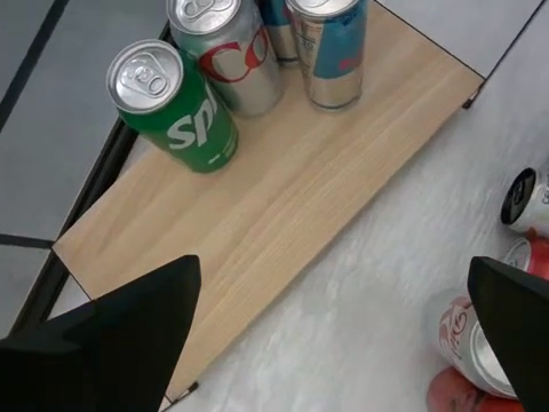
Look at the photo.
What is the distance between the camera and the shelf at (249, 189)? In millimeters, please. Format: JSON
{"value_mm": 347}
Give me the range from the camera to the point at (388, 53). In millimeters, please. Format: JSON
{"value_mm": 347}
what is distance of the point at (334, 245) to the camera
In millimeters, please. Format: JSON
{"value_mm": 367}
Estimate how far from the lens the point at (507, 210) is. In millimeters, please. Format: JSON
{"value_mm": 328}
So how far away from us is the point at (32, 321) in this picture? In millimeters, please. Format: JSON
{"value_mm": 399}
Give an estimate of the distance between the shelf at (249, 189) and the point at (82, 263). In millimeters, please. Format: JSON
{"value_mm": 180}
Camera-to-point at (82, 263) range? In millimeters, please. Format: JSON
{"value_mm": 365}
Could you estimate how far the point at (358, 150) is from the camera? In millimeters, please. Format: JSON
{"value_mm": 335}
